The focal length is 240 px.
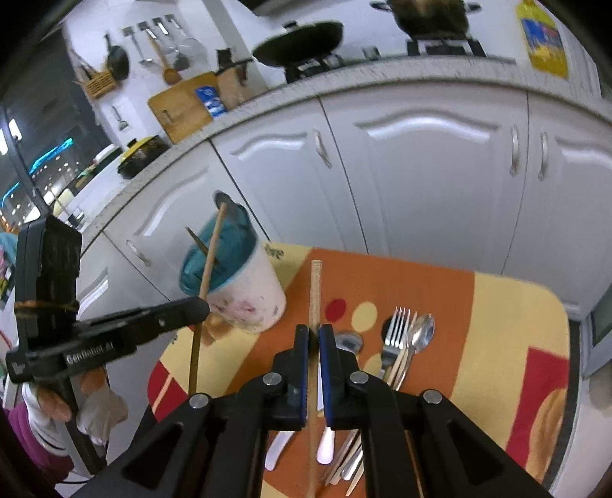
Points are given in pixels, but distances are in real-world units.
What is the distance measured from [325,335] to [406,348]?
0.165m

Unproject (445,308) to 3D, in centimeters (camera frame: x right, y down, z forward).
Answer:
(16.5, 4.4, 24.6)

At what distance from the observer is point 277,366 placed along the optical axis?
8.9cm

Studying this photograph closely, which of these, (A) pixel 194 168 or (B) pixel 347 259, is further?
(A) pixel 194 168

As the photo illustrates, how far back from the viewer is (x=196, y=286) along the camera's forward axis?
0.284m

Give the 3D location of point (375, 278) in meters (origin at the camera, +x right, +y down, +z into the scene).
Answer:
(0.093, 0.009, 0.316)

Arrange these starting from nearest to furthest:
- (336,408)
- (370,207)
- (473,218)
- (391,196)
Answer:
(336,408) → (473,218) → (391,196) → (370,207)

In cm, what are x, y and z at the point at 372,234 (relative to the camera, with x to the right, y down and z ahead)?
(19.7, -11.5, 69.5)

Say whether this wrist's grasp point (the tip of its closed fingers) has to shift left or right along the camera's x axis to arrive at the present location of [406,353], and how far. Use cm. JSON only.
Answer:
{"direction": "right", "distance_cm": 10.5}

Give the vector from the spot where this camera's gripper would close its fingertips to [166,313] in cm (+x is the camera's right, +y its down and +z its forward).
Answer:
(-9.9, -0.8, 1.2)

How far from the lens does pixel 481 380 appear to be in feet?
0.574

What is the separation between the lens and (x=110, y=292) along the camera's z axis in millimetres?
511

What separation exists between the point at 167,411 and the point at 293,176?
661 mm

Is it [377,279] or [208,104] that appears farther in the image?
[208,104]

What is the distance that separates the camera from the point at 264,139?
592 mm

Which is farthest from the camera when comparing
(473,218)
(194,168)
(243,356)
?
(194,168)

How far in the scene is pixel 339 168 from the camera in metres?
0.566

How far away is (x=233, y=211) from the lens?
283mm

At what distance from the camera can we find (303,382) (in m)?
0.077

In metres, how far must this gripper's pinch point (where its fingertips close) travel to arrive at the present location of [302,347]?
0.031

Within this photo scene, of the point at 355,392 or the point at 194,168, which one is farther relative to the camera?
the point at 194,168

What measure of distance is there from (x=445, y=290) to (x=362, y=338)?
0.401ft

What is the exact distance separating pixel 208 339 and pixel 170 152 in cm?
57.6

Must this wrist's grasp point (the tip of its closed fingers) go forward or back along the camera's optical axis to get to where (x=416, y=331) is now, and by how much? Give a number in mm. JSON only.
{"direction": "forward", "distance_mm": 103}

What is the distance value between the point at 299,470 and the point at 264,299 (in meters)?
0.209

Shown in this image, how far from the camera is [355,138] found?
472 mm

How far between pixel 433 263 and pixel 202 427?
2.374 feet
